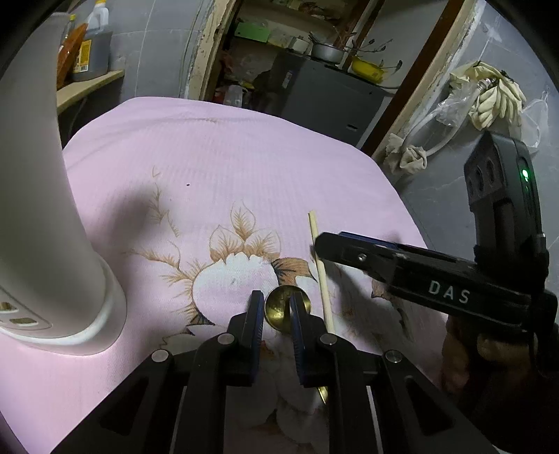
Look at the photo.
- distance camera the spot at (181, 163)
- 16.3cm
- Estimate how far the spot at (173, 289) lies from the spot at (283, 188) in the physical scene.
- 13.2cm
- Let me know the depth of the spot at (342, 82).
- 76.4cm
- Let me know the depth of the spot at (114, 373).
- 7.0cm
